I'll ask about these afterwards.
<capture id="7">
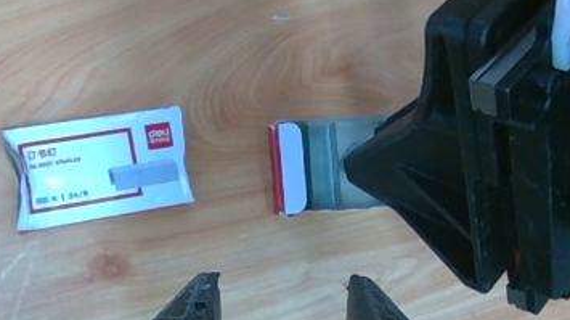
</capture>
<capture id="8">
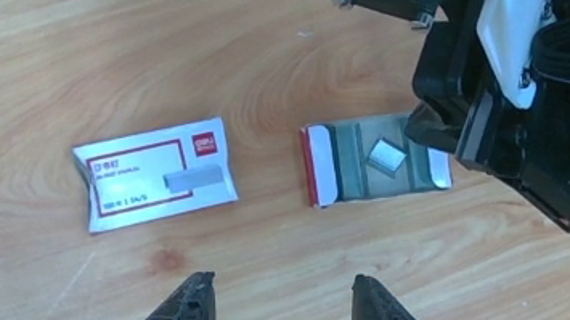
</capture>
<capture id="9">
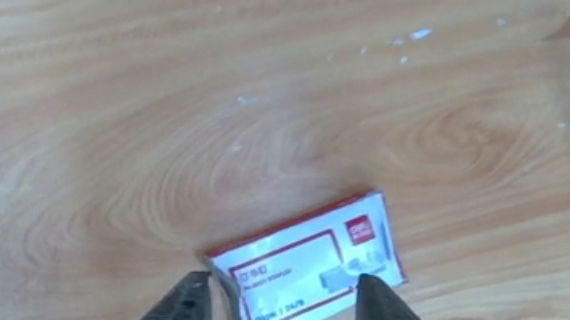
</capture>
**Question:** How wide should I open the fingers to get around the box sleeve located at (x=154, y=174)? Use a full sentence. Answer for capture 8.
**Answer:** A gripper closing on the box sleeve located at (x=154, y=174) needs an opening of about 39 mm.

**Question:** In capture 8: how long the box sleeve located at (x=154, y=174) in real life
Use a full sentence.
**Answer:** The length of the box sleeve located at (x=154, y=174) is about 63 mm.

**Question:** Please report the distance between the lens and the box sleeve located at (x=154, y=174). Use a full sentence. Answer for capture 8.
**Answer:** Looking through the camera, the box sleeve located at (x=154, y=174) is about 308 mm away.

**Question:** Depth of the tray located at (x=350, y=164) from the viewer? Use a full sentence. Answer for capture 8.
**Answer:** The estimated depth of the tray located at (x=350, y=164) from the camera is 334 mm.

